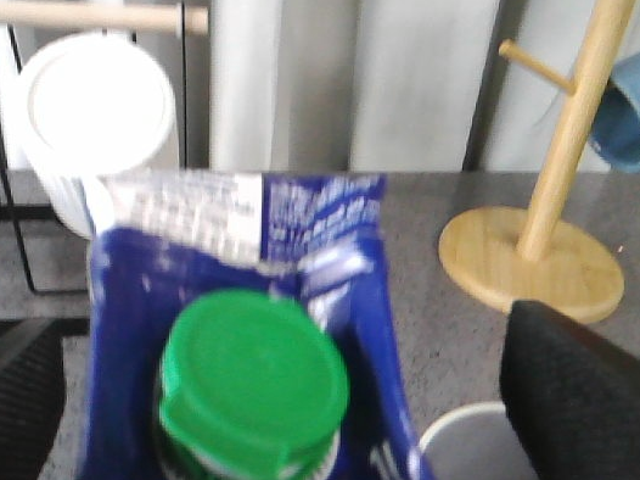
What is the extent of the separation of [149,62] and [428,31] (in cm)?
28.5

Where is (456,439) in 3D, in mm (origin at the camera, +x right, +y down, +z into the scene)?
(47, 69, 217)

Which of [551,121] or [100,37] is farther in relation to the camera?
[551,121]

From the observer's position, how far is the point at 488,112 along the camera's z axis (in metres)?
0.557

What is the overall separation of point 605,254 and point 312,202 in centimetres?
39.2

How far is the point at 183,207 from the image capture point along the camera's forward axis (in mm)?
133

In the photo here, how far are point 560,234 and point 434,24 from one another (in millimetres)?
197

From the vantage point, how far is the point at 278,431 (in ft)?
0.328

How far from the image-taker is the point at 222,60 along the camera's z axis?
1.601 ft

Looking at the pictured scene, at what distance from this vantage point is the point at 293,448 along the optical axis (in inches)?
3.93

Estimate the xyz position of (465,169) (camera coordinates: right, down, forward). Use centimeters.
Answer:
(14.3, -6.9, 59.3)

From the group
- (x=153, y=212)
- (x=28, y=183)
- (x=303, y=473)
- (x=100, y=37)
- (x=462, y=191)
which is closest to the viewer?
(x=303, y=473)

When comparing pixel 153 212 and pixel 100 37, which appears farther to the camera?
pixel 100 37

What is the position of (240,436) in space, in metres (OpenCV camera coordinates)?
(-0.013, 0.031, 0.098)

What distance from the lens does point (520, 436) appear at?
0.394 ft

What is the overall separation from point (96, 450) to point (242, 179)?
0.063 meters

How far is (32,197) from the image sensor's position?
48.2 centimetres

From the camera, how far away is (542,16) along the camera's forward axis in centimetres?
51.1

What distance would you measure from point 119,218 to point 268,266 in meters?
0.035

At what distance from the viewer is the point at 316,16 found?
0.514m

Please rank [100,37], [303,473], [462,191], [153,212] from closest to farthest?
[303,473], [153,212], [100,37], [462,191]

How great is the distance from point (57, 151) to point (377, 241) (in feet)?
0.657
